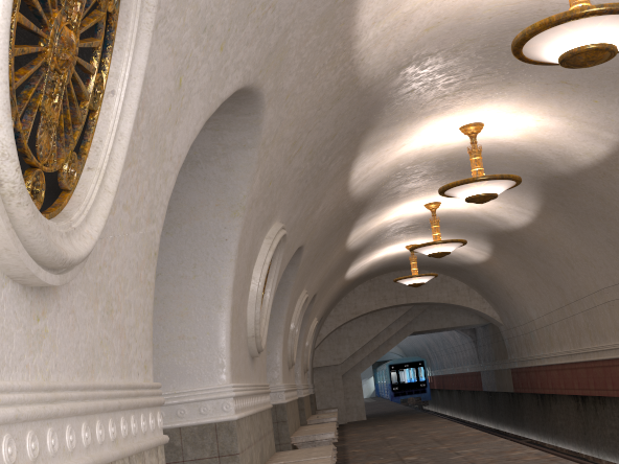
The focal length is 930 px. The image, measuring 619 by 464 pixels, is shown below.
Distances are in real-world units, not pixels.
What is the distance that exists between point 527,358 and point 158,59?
68.6ft

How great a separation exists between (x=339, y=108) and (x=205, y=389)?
264 centimetres

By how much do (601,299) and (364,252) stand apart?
16.9 ft

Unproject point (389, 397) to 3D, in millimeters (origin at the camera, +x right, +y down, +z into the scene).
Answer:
(4291, 8915, 49329)

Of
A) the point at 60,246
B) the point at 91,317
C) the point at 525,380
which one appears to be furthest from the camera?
the point at 525,380

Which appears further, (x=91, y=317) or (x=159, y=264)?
(x=159, y=264)

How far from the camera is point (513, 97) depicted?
10142 mm

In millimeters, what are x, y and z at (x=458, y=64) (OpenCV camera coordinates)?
(1400, -1572, 8718)

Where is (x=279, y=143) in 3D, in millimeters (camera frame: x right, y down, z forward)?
(-208, -628, 6713)

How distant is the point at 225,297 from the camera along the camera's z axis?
669 centimetres

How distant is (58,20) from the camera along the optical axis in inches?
94.9

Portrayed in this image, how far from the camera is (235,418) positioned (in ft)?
21.6

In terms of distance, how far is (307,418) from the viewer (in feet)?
63.1

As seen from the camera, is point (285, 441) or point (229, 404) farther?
point (285, 441)

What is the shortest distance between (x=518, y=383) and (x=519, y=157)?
13.6m

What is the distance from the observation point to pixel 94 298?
3067 millimetres

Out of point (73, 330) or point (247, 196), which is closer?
point (73, 330)

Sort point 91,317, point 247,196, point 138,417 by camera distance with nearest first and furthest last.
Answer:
point 91,317, point 138,417, point 247,196

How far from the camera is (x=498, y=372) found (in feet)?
91.3

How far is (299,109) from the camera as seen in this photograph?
6.66m

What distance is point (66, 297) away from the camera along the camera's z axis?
2.76 meters

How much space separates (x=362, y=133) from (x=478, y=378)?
2413 centimetres

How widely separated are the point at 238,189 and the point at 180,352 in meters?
1.27
